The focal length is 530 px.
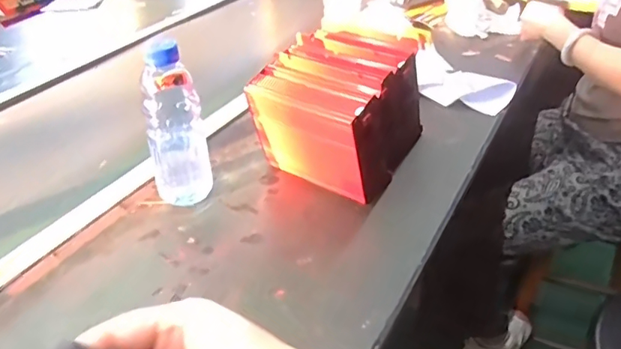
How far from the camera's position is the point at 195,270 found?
0.60m

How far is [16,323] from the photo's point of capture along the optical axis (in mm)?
542

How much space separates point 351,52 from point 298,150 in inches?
5.59

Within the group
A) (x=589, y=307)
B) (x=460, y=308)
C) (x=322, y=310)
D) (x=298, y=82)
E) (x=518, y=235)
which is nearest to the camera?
(x=322, y=310)

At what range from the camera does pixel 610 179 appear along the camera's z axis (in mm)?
950

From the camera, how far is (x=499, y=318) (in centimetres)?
115.7

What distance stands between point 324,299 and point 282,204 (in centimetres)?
17.7

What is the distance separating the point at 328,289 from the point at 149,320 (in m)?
0.31

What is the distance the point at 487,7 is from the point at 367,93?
0.69 m

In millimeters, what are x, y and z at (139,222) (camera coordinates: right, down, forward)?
(-215, 61, 669)

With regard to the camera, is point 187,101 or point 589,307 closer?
point 187,101

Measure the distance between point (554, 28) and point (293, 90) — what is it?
0.53 m

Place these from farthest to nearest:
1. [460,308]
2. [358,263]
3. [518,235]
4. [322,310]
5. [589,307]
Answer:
[589,307] > [460,308] > [518,235] > [358,263] > [322,310]

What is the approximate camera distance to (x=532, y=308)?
1393mm

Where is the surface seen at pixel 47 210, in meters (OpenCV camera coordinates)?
(-0.376, 0.051, 0.763)

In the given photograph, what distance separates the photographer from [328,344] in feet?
1.66

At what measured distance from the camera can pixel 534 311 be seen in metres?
1.39

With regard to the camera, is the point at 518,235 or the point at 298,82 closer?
the point at 298,82

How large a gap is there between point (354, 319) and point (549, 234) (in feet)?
1.94

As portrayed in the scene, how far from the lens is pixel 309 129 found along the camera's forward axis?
2.119ft

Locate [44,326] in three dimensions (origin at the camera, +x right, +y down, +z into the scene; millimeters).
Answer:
(-268, 153, 538)

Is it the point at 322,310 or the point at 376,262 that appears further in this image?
the point at 376,262

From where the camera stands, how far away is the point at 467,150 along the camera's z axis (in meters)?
0.80
